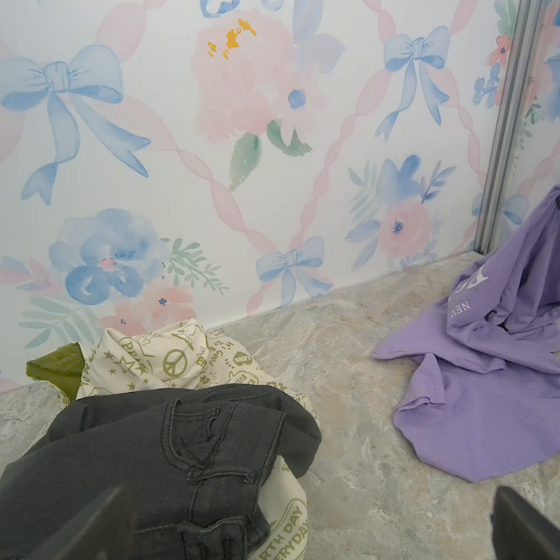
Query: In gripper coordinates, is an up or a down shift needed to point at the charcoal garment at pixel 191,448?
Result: Down.
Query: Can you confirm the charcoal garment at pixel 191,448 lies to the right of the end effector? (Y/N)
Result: N
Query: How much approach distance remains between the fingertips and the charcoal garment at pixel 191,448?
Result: About 0.186 m.
